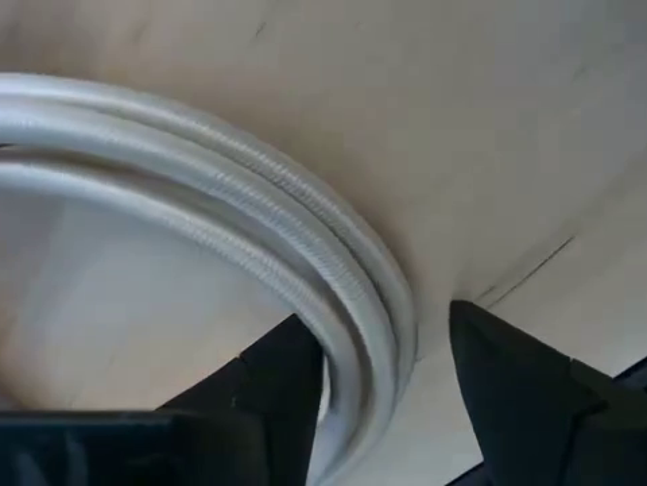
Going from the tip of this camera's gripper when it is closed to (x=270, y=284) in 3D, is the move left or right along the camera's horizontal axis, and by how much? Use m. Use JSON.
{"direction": "left", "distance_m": 0.026}

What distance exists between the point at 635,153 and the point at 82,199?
0.347ft

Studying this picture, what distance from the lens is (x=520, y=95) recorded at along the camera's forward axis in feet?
0.247

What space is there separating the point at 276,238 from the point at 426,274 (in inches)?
1.37

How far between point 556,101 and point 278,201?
53mm

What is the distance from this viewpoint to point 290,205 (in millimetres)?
82

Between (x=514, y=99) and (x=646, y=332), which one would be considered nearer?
(x=514, y=99)

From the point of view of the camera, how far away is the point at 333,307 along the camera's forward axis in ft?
0.301

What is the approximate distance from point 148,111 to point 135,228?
29 millimetres

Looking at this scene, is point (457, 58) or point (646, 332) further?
point (646, 332)

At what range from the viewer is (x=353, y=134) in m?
0.081

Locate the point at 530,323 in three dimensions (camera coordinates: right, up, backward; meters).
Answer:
(0.050, -0.019, -0.102)

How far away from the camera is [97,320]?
11.1cm

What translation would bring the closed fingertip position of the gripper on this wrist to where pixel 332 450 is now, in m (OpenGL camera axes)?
(-0.014, -0.036, -0.008)

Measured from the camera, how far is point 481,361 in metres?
0.081

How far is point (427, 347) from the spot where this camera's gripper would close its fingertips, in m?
0.012

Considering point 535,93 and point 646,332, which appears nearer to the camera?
point 535,93

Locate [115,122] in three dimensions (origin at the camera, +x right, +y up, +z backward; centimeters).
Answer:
(-3.6, 2.1, -7.8)

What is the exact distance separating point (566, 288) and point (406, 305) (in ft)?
0.122

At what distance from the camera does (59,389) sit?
0.125 m

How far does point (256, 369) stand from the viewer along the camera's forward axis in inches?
2.72

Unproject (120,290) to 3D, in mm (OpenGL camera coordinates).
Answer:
(-48, -11, -105)

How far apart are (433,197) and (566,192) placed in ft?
0.087

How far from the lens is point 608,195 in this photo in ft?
0.276

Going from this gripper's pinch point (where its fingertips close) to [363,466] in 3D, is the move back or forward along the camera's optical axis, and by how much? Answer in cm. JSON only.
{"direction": "forward", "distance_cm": 2.9}
